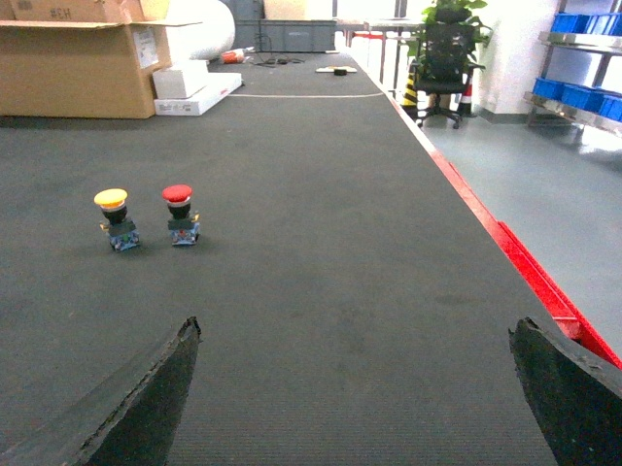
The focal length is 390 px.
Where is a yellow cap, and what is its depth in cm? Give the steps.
Pixel: (111, 198)
Endpoints: (94, 198), (125, 198)
Span in the image = 125 - 94 = 31 px
Physical span ≈ 3.9 cm
Distance = focal length · physical span / span in the image = 390 · 3.9 / 31 = 49.1 cm
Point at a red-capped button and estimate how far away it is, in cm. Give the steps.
Pixel: (178, 193)
Endpoints: (162, 193), (191, 193)
Span in the image = 191 - 162 = 29 px
Physical span ≈ 3.8 cm
Distance = focal length · physical span / span in the image = 390 · 3.8 / 29 = 51.1 cm
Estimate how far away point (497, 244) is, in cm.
55.9
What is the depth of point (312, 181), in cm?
76.0
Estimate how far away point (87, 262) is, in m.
0.50
